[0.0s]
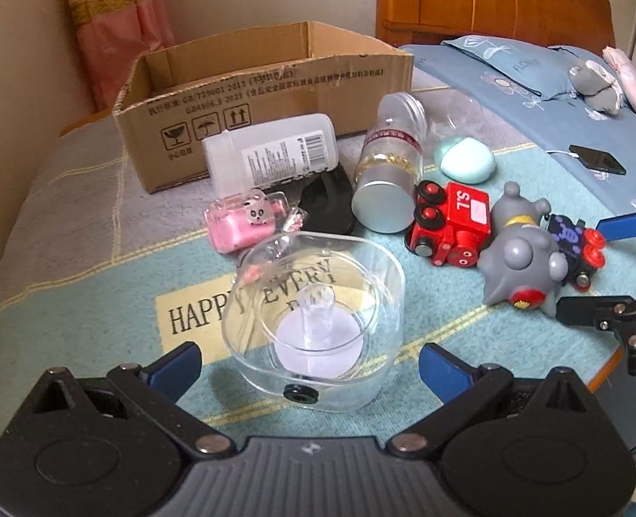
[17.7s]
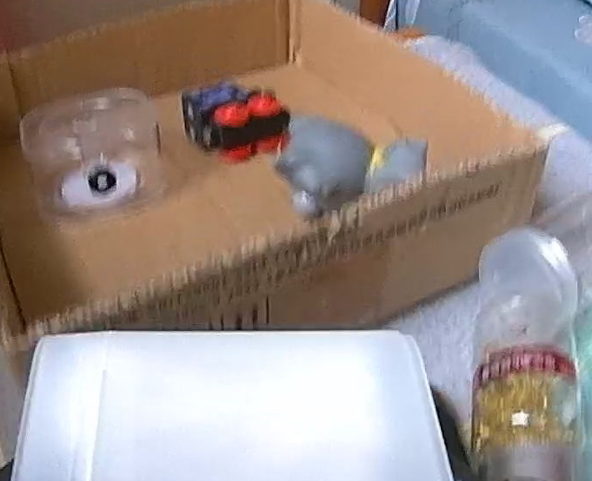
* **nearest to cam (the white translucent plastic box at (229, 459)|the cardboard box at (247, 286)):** The white translucent plastic box.
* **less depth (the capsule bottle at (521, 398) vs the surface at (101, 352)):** The surface at (101, 352).
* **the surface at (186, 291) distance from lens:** 0.221 m.
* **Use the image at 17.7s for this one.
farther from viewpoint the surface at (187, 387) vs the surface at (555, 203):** The surface at (555, 203).
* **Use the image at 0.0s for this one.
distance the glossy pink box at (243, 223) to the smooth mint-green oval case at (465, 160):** 0.180 m.
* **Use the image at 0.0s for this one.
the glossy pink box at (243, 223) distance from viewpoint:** 0.196 m.
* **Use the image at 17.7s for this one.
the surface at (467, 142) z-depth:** 0.346 m.
